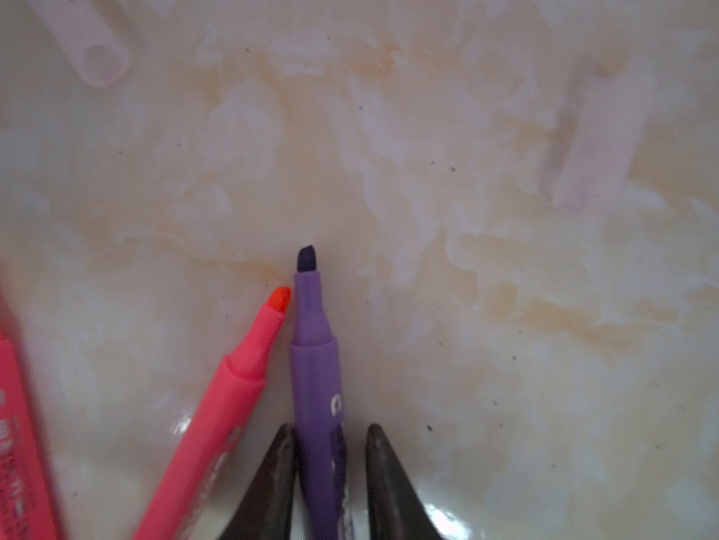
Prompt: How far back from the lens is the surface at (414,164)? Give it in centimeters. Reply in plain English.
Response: It's about 10.0 cm away.

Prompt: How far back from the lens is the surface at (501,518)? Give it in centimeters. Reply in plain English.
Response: It's about 10.4 cm away.

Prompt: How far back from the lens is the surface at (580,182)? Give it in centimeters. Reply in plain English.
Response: It's about 10.5 cm away.

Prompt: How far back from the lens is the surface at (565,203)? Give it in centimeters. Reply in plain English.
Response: It's about 10.5 cm away.

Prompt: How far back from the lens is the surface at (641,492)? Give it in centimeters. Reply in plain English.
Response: It's about 10.9 cm away.

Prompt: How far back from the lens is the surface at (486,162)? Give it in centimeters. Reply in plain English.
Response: It's about 10.2 cm away.

